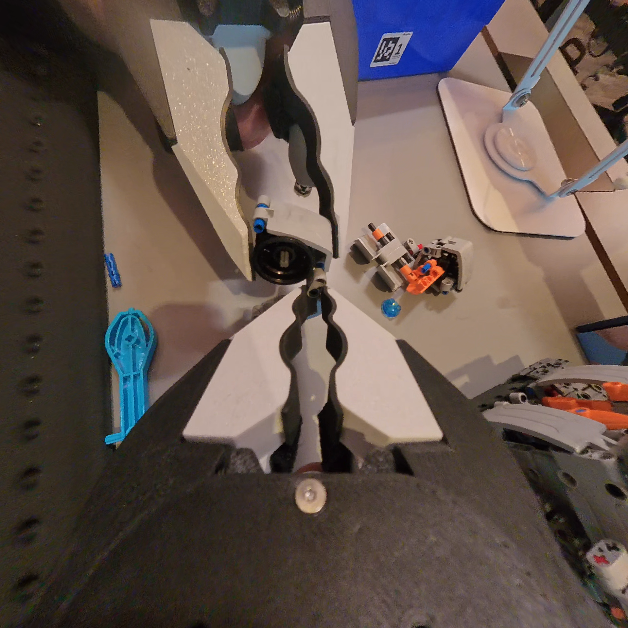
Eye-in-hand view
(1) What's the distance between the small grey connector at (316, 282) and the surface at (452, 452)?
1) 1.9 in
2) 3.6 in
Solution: 2
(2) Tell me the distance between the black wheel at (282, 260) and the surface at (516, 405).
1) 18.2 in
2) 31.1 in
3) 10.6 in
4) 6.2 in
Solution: 4
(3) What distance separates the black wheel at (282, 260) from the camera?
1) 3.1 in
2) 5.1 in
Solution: 2
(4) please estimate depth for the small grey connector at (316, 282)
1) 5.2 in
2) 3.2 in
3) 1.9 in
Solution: 1
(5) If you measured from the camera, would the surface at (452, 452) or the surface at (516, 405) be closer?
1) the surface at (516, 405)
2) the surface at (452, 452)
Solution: 2
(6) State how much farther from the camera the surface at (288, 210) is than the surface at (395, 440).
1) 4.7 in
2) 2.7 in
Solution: 2
